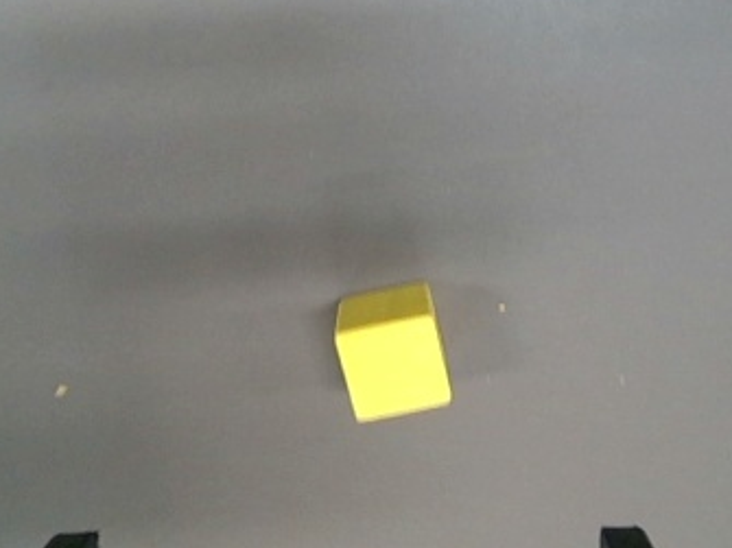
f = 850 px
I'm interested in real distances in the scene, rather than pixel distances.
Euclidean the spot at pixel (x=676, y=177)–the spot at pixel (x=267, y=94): 21.4 centimeters
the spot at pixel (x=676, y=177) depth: 43.0 centimeters
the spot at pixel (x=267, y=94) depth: 42.4 centimeters
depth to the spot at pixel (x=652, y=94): 41.6 centimeters
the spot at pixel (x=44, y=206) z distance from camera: 44.7 centimeters
